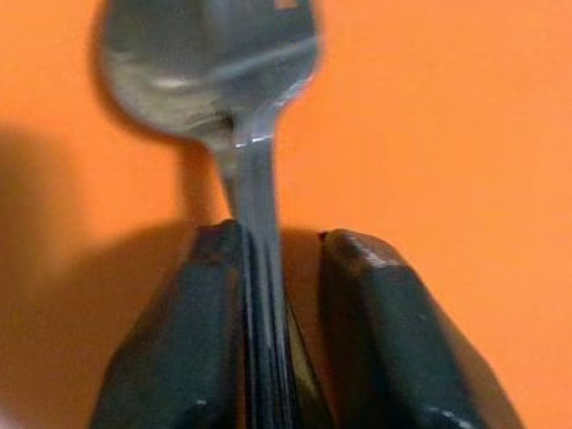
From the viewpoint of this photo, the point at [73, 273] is 102 mm away.
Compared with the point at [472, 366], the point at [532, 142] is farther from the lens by 50 mm.
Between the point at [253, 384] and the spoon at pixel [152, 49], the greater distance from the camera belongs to the spoon at pixel [152, 49].
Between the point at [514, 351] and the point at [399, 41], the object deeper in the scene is the point at [399, 41].
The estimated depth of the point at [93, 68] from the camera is 122 mm.
